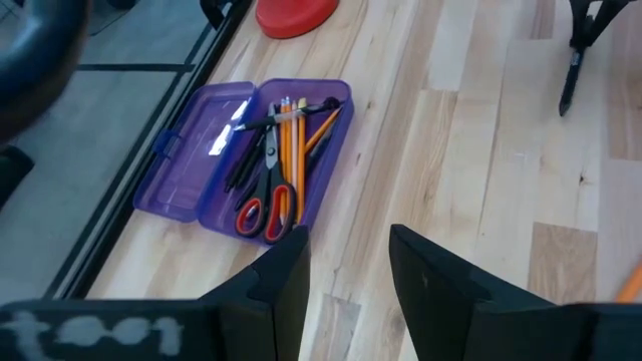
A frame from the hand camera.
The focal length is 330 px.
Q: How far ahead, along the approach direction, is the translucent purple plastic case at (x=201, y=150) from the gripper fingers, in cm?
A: 36.3
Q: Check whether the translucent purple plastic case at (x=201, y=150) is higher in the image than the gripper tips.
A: yes
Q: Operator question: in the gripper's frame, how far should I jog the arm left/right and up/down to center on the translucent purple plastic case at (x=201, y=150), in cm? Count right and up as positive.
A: [-18.9, -6.1]
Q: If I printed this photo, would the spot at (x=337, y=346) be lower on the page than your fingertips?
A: yes
